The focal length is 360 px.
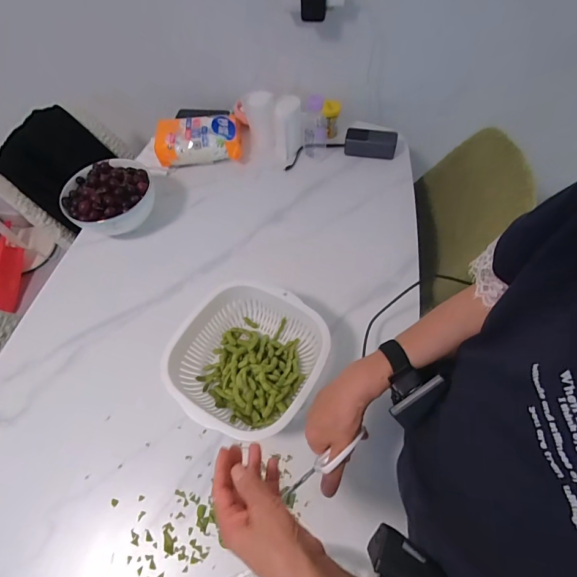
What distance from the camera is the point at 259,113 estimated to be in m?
0.924

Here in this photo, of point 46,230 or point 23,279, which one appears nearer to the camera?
point 46,230

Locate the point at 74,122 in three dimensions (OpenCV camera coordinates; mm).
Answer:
(-621, -482, 1032)

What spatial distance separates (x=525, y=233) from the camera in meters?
0.328

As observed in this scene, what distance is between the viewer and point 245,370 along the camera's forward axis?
1.986 ft

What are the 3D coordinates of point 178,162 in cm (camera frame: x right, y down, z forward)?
(-29.1, -33.3, 94.0)

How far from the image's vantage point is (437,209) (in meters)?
0.982

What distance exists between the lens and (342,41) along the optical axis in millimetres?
1007

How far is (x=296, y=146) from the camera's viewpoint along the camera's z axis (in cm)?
96.9

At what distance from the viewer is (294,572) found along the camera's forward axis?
0.280 m

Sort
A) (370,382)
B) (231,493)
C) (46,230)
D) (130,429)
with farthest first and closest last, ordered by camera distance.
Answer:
(46,230) > (130,429) > (370,382) > (231,493)

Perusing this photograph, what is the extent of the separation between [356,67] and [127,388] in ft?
3.621

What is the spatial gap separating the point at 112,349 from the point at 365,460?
0.505m

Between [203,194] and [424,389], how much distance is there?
751 millimetres

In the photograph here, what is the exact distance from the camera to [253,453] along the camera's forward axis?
1.319 ft

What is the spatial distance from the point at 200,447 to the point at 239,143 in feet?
2.541

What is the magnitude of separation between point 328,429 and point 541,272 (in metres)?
0.272

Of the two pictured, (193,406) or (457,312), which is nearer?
(457,312)

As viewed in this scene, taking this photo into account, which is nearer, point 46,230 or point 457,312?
point 457,312

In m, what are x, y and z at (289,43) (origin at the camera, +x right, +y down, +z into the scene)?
(0.003, -0.739, 1.073)

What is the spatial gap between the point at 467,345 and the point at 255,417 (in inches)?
13.62

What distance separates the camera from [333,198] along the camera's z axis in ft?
2.893

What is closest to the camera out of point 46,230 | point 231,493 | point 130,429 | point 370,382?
point 231,493
